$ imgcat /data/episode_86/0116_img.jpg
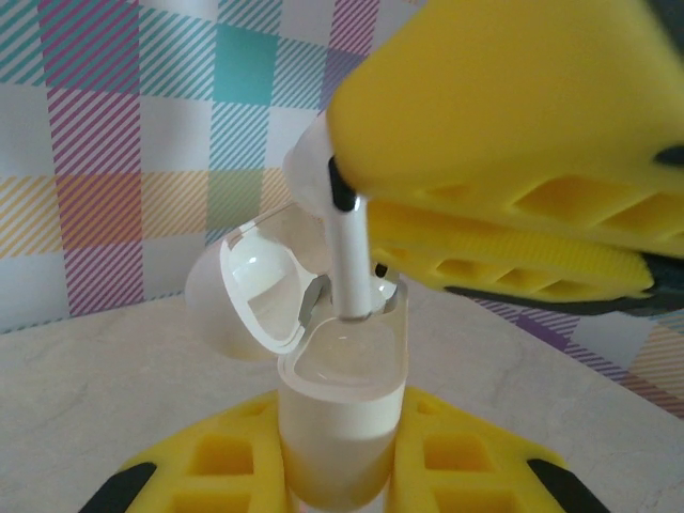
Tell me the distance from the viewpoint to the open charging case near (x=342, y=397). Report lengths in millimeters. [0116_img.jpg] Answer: 61 millimeters
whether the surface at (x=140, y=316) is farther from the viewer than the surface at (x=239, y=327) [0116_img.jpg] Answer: yes
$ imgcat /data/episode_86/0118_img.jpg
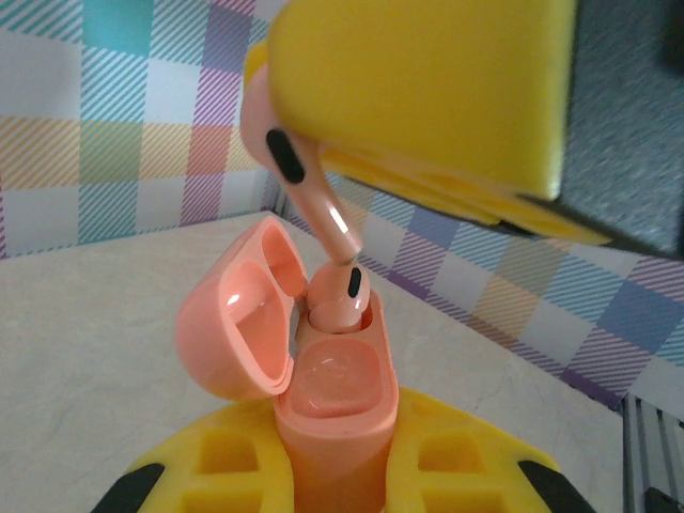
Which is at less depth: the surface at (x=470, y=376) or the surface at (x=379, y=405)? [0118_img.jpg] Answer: the surface at (x=379, y=405)
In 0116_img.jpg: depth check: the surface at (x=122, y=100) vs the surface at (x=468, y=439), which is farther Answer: the surface at (x=122, y=100)
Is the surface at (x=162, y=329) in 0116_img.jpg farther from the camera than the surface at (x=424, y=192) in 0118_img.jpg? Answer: yes
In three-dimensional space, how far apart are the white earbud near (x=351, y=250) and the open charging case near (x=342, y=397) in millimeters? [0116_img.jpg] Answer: 21 millimeters
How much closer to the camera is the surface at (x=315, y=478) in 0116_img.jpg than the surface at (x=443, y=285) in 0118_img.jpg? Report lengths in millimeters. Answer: 725 millimeters
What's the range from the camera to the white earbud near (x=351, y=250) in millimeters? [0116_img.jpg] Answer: 59 millimeters
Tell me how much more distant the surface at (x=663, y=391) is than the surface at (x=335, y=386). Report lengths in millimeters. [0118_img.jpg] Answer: 558 millimeters
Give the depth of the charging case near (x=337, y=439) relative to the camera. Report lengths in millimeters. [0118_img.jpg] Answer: 61 millimeters
